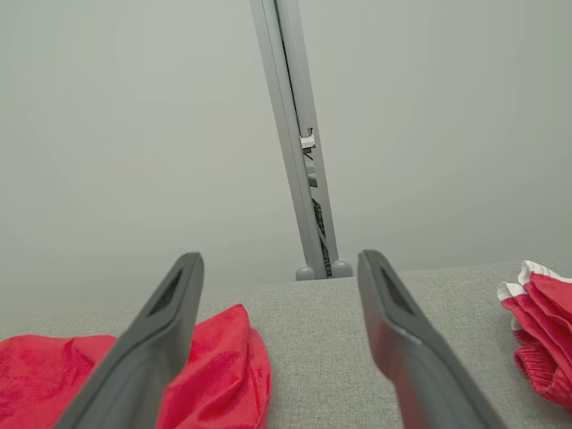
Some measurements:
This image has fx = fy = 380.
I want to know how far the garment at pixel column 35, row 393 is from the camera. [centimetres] 32.0 centimetres
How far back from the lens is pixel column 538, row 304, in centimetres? 26.3 centimetres
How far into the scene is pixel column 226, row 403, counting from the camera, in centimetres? 26.5 centimetres
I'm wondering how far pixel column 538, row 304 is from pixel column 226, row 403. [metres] 0.223 metres
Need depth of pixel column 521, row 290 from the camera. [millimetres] 293 millimetres
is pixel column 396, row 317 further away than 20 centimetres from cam no
